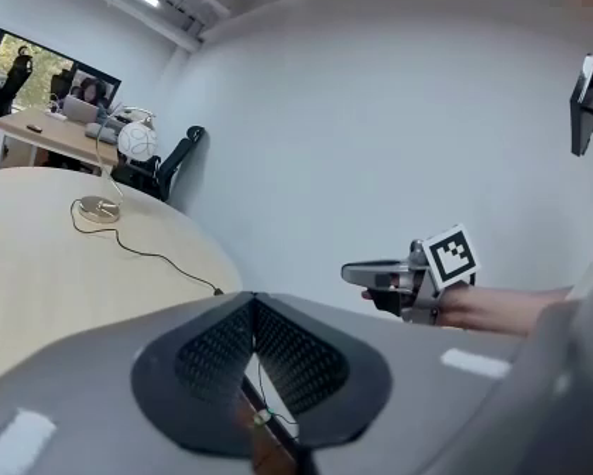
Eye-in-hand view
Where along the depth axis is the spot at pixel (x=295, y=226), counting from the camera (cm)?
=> Looks like 108.7 cm.
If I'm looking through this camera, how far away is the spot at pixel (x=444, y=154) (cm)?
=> About 75.3 cm.
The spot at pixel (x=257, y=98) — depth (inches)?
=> Roughly 52.4 in.
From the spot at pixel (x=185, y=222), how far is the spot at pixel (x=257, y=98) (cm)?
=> Around 108.1 cm, point to point.
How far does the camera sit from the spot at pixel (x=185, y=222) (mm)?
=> It's about 904 mm away.
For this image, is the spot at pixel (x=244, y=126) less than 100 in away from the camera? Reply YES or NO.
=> YES
